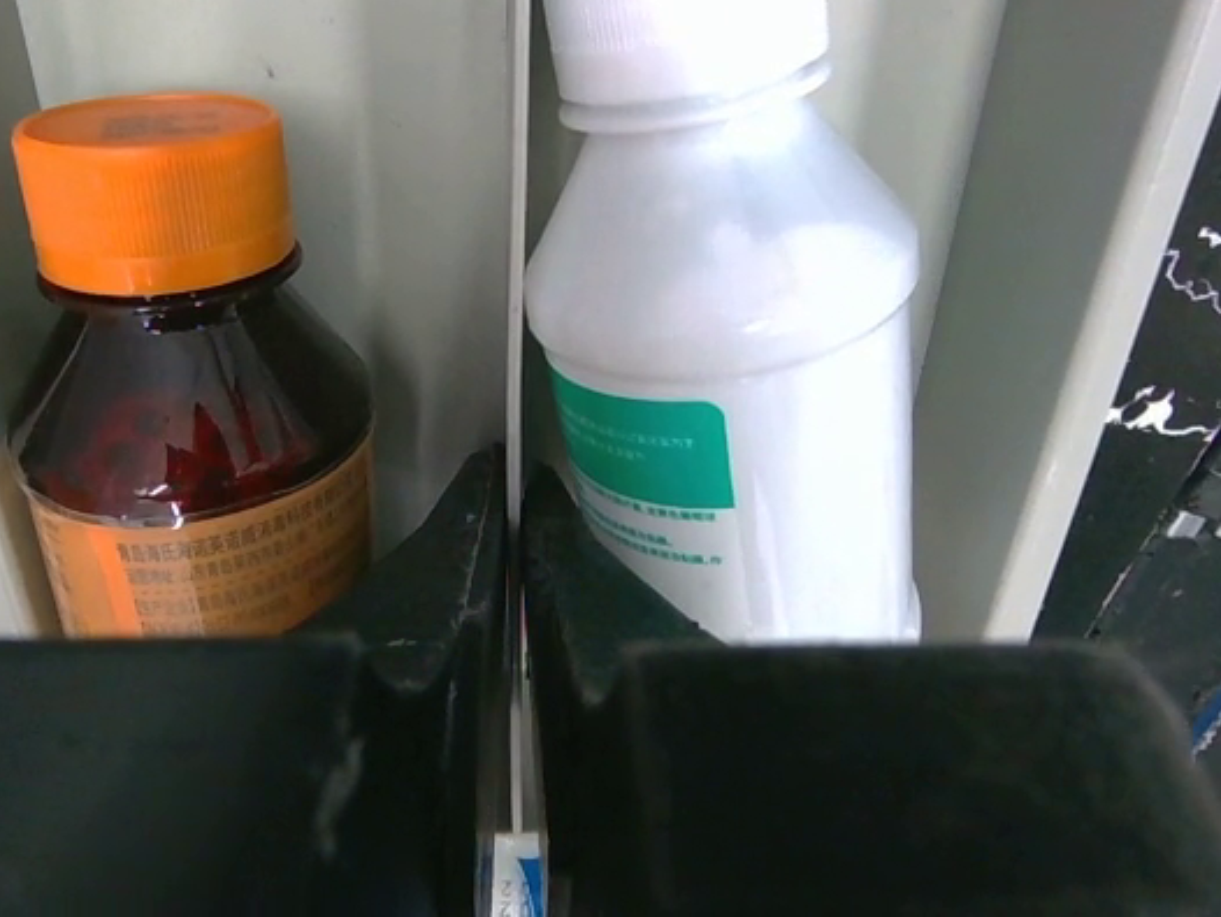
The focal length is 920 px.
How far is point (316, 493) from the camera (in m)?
0.11
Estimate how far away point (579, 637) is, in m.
0.08
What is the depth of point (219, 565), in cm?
10.3
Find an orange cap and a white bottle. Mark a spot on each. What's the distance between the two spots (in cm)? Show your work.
Orange cap: at (154, 196), depth ≈ 9.5 cm
White bottle: at (725, 265), depth ≈ 10.9 cm
Difference across the image ≈ 6.3 cm
Depth difference = 10.9 - 9.5 = 1.4 cm
Total distance = √(difference across the image² + depth difference²) = √(6.3² + 1.4²) = 6.5 cm
